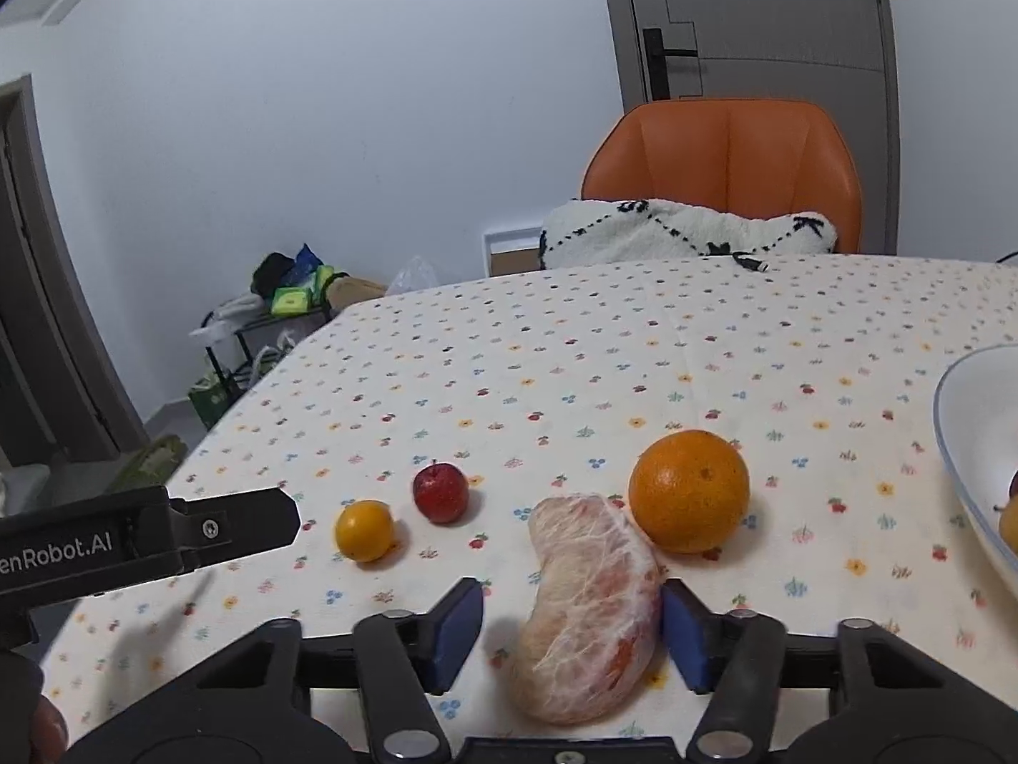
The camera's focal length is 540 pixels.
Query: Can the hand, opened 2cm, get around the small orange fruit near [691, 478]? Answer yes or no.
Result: No.
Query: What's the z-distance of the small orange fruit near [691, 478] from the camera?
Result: 17.1cm.
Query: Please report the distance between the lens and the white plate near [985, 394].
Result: 19.0cm.
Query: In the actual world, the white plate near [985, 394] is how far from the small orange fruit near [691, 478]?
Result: 15.7cm.
